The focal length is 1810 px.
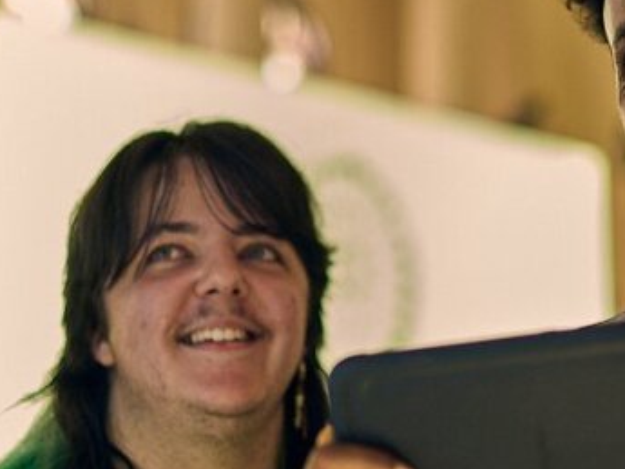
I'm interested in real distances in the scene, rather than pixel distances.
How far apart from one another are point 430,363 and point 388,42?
8742 mm

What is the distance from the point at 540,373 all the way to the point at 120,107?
15.1 feet

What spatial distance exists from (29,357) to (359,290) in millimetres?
1991

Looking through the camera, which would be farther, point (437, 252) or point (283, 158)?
point (437, 252)

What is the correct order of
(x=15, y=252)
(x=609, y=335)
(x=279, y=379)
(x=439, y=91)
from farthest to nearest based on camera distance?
(x=439, y=91) → (x=15, y=252) → (x=279, y=379) → (x=609, y=335)

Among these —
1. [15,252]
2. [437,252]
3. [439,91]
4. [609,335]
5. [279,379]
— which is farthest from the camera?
[439,91]

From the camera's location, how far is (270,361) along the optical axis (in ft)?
7.22

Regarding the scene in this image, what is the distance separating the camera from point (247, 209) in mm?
2252

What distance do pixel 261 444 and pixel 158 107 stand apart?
152 inches

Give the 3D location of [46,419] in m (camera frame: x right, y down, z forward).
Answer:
(-0.35, 0.24, 2.37)

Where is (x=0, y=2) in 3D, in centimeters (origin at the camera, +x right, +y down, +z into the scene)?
(-133, -99, 780)

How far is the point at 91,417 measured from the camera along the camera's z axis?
91.1 inches

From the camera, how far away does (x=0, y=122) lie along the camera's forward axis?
5.41m

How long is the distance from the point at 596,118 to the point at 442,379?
8.87 meters

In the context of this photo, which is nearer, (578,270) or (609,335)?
(609,335)

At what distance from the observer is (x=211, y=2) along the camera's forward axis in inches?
324

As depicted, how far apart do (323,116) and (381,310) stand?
0.79m

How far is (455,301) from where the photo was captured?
749cm

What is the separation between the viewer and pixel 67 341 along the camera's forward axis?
2.33 m

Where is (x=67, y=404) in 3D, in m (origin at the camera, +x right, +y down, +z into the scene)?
(-0.31, 0.22, 2.33)

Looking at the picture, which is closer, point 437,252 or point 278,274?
point 278,274

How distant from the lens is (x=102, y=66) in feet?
18.9

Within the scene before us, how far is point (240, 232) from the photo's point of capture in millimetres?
2246
